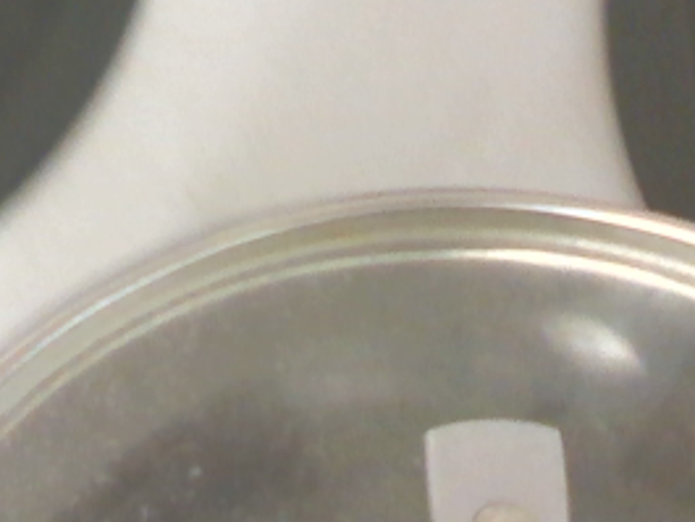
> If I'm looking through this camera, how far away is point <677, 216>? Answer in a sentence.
Point <677, 216> appears at a camera distance of 0.294 m.
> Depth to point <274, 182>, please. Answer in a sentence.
Point <274, 182> is at a depth of 0.304 m.
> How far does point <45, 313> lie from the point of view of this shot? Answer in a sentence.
The image puts point <45, 313> at a depth of 0.296 m.
